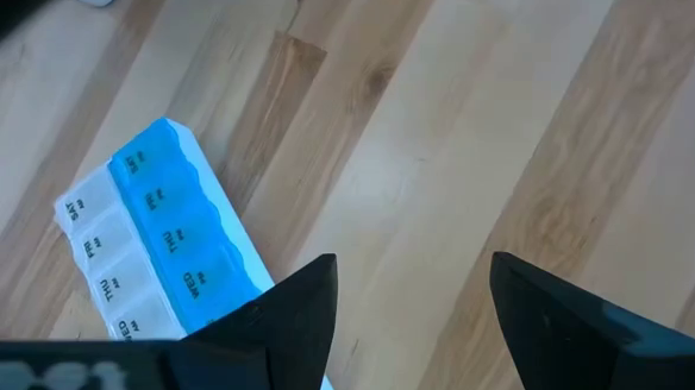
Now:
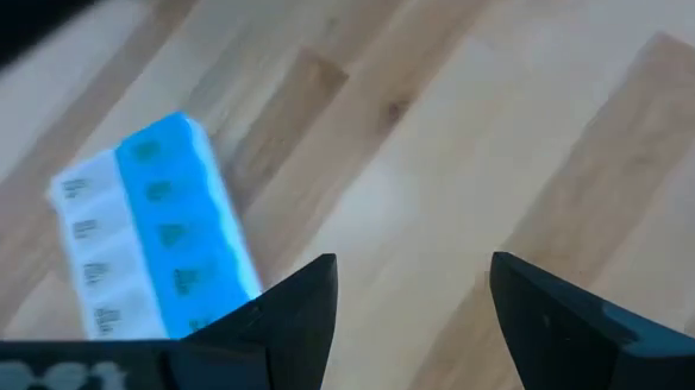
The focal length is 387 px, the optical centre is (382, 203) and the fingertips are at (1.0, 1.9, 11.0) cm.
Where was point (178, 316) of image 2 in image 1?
[195, 317]
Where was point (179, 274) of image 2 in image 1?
[189, 277]
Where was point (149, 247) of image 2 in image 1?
[156, 257]
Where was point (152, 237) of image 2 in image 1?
[157, 246]
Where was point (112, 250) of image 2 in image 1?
[121, 264]
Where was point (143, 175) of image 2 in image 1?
[138, 186]
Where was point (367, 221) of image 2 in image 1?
[367, 197]
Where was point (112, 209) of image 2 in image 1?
[115, 225]
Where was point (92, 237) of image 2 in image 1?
[100, 254]
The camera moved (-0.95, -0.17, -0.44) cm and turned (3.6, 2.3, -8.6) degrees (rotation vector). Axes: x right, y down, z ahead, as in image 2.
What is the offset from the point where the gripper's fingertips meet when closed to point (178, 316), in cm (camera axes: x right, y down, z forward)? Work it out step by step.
Same point in image 1: (195, 317)
Lens distortion: small
Without the rotation = (195, 317) rotated by (-3.6, -2.3, 8.6) degrees = (154, 315)
Disparity in x = 154 − 178 = -24 px
Pixels from centre = 154 − 382 = -228 px
Depth = (focal length × move right − pixels from centre × move ahead) ÷ disparity = (387 × (-0.95) − (-228) × (-0.44)) ÷ (-24) = (-367.65 − 100.32) ÷ (-24) = -467.97 ÷ (-24) = 19.5 cm
Right of the camera ≈ -10.4 cm
Down from the camera ≈ 5.8 cm
From the fingertips = (right, down, depth) − fingertips = (-10.4, 5.8, 19.5) − (1.0, 1.9, 11.0) = (-11.4, 3.9, 8.5) cm
Between the fingers? no
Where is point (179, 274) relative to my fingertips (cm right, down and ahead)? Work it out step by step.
Same point in image 1: (189, 277)
Lens distortion: small
Without the rotation = (189, 277) rotated by (-3.6, -2.3, 8.6) degrees = (156, 272)
Disparity in x = 156 − 179 = -23 px
Pixels from centre = 156 − 382 = -226 px
Depth = (focal length × move right − pixels from centre × move ahead) ÷ disparity = (387 × (-0.95) − (-226) × (-0.44)) ÷ (-23) = (-367.65 − 99.44) ÷ (-23) = -467.09 ÷ (-23) = 20.3 cm
Right of the camera ≈ -10.8 cm
Down from the camera ≈ 3.8 cm
From the fingertips = (right, down, depth) − fingertips = (-10.8, 3.8, 20.3) − (1.0, 1.9, 11.0) = (-11.8, 1.9, 9.3) cm
Between the fingers? no
